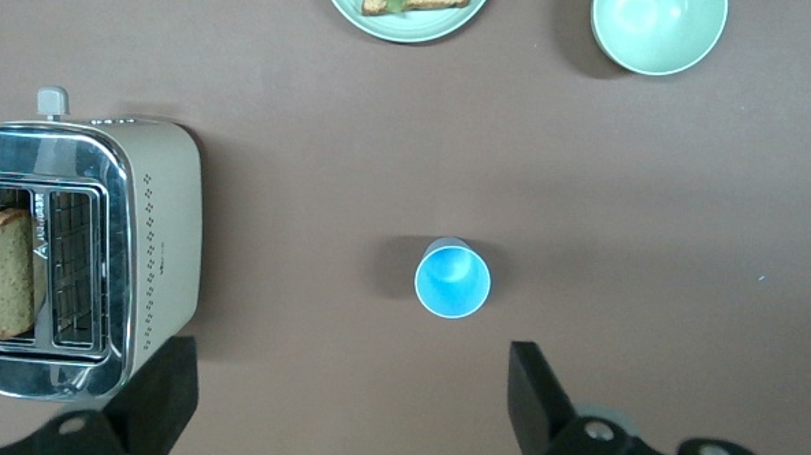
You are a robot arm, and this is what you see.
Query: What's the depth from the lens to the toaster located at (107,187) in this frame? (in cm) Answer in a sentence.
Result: It's roughly 44.9 centimetres from the lens.
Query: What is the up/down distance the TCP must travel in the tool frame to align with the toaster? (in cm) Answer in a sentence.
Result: I'd say 2.2 centimetres up.
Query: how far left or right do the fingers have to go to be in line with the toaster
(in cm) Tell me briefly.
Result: Close to 22.9 centimetres left.
